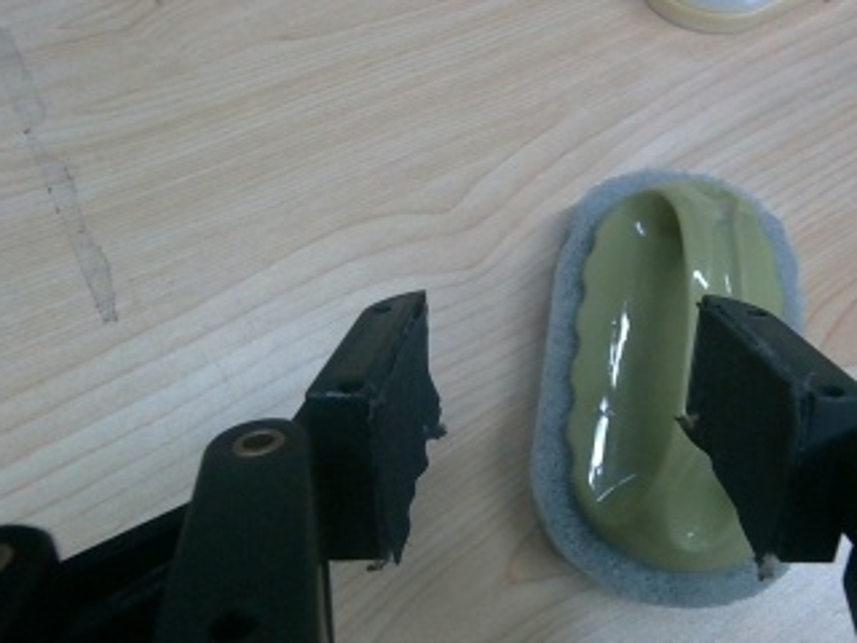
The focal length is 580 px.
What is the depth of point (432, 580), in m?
0.172
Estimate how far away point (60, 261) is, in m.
0.207
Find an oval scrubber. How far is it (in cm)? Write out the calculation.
Position in the image: (676, 239)
Edges: (633, 599), (693, 178)
Size in pixels = √((693 - 633)² + (599 - 178)²) = 425 px
Real size ≈ 12.0 cm
Distance = focal length · real size / size in pixels = 580 · 12.0 / 425 = 16.4 cm
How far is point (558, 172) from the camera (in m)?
0.229
